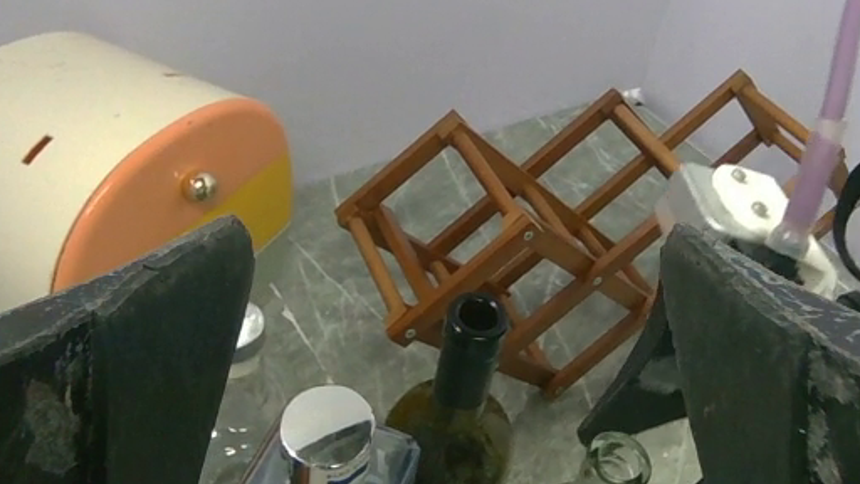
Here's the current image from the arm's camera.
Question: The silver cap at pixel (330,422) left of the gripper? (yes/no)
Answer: yes

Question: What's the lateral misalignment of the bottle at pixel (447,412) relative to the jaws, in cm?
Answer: left 1.2 cm

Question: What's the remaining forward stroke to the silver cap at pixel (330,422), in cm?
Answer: ~0.5 cm

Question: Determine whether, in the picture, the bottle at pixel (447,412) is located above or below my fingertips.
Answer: below

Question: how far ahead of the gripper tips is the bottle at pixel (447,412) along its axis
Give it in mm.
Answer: ~46 mm

